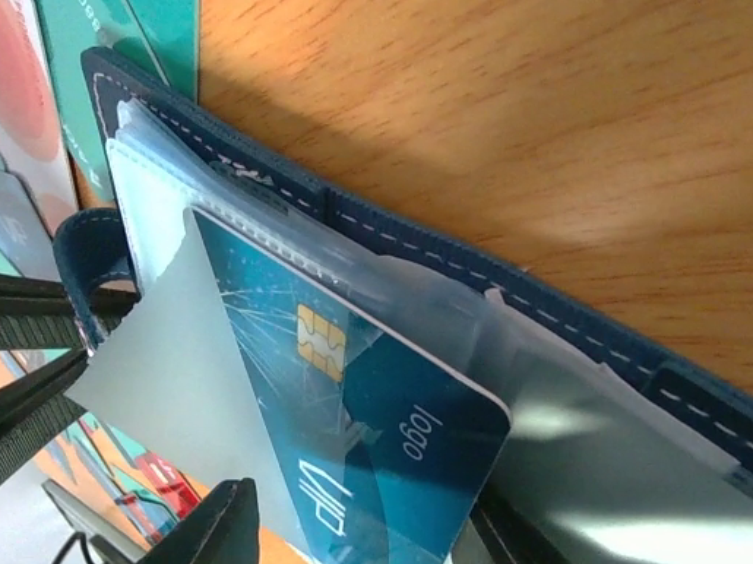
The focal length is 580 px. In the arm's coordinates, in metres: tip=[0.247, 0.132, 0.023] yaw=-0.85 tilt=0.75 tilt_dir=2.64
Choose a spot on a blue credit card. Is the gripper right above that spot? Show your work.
Blue credit card: pixel (386, 440)
Spot straight below the gripper: (359, 505)
Error right in the picture ≈ 0.004 m
Error up in the picture ≈ 0.018 m
Picture right, in the arm's axes = (cos(yaw), sin(yaw)) = (cos(-0.85), sin(-0.85)) = (0.660, -0.751)
Picture up, in the arm's axes = (-sin(yaw), cos(yaw)) = (0.751, 0.660)
Move = error right × picture right + error up × picture up = 0.004 × (0.660, -0.751) + 0.018 × (0.751, 0.660) = (0.016, 0.009) m
Target = tip + move = (0.247, 0.132) + (0.016, 0.009) = (0.263, 0.141) m
Distance to move = √(0.016² + 0.009²) = 0.018 m
Lined up (within 0.02 m)? 0.018 < 0.02, so yes
